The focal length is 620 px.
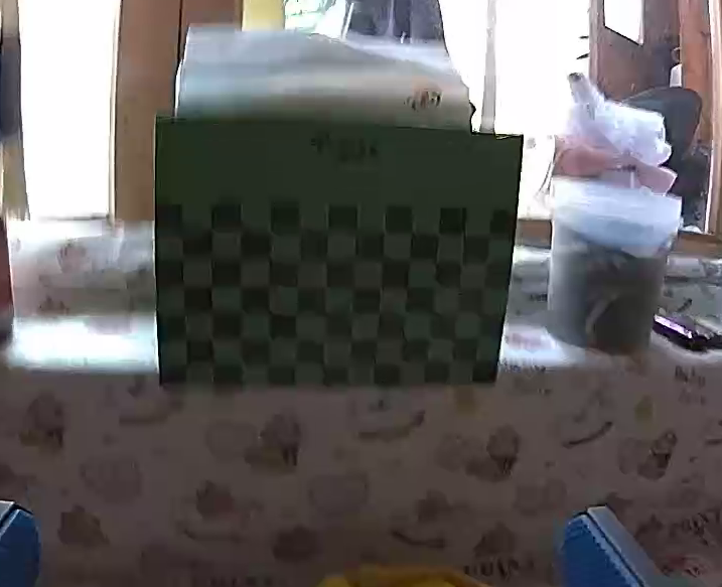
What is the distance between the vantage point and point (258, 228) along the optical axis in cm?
27.8

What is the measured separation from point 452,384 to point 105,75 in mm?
370

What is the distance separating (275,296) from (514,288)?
9.10 inches

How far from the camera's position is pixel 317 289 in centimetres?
29.1

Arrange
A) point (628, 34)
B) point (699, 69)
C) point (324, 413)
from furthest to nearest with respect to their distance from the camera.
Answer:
1. point (628, 34)
2. point (699, 69)
3. point (324, 413)

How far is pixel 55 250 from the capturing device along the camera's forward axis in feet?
1.302

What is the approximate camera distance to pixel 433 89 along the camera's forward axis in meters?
0.314

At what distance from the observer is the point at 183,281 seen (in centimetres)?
27.8

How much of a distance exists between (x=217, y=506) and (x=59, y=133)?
1.084 feet

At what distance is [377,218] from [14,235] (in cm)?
27.8

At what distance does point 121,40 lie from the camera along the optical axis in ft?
1.367

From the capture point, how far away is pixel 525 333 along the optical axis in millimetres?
410

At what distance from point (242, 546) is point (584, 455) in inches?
8.87

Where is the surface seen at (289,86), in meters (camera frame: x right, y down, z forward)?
(-0.034, -0.104, 0.297)

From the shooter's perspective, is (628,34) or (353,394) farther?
(628,34)

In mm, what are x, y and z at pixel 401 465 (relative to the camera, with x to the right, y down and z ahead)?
(25, 100, 352)

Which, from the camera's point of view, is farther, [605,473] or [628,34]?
[628,34]

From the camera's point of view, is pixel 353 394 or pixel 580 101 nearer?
pixel 353 394

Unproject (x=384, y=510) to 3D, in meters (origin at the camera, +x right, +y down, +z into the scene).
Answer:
(0.016, 0.131, 0.359)

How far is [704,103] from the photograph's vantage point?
31.01 inches

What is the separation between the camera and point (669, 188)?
602 millimetres

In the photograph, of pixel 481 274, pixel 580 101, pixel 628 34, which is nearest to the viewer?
pixel 481 274

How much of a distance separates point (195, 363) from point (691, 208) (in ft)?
1.759
